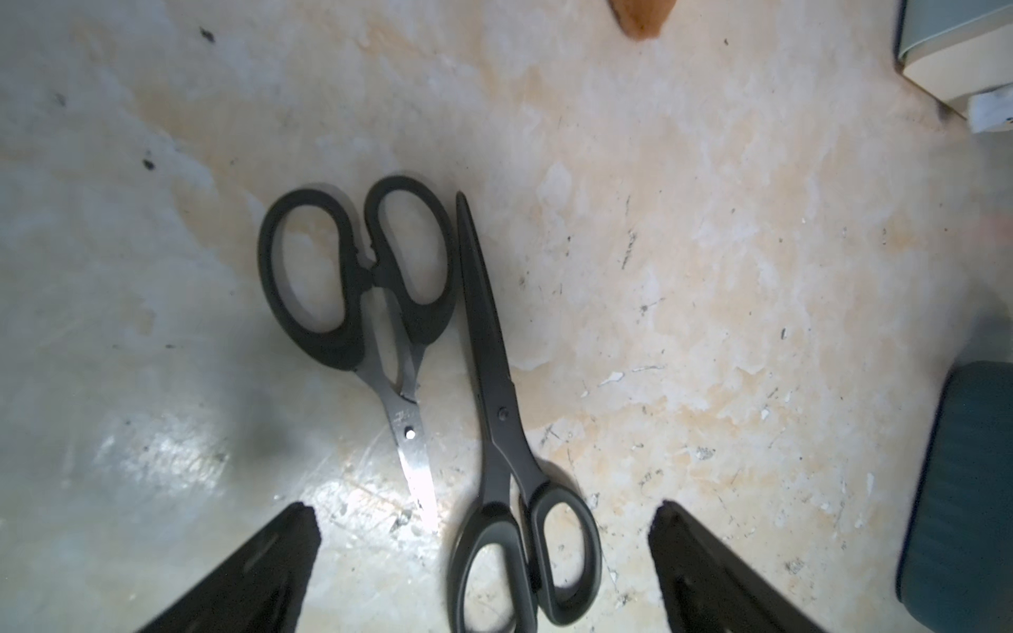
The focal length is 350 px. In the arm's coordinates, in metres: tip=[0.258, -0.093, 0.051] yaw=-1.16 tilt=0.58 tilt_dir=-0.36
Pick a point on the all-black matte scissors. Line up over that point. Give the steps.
All-black matte scissors: pixel (490, 526)
Going straight down, the gripper lands at: (448, 455)
Error right in the image ≈ 0.013 m
Error up in the image ≈ -0.024 m
Image right, in the arm's axes = (cos(yaw), sin(yaw)) = (cos(-1.16), sin(-1.16)) = (0.399, -0.917)
Image up, in the arm's axes = (-sin(yaw), cos(yaw)) = (0.917, 0.399)
Move = error right × image right + error up × image up = 0.013 × (0.399, -0.917) + (-0.024) × (0.917, 0.399) = (-0.017, -0.021) m
Goal = tip + move = (0.258, -0.093) + (-0.017, -0.021) = (0.241, -0.114) m
Distance to move = √((-0.017)² + (-0.021)²) = 0.027 m
Lined up before the move (within 0.02 m)? 0.027 ≥ 0.02, so no
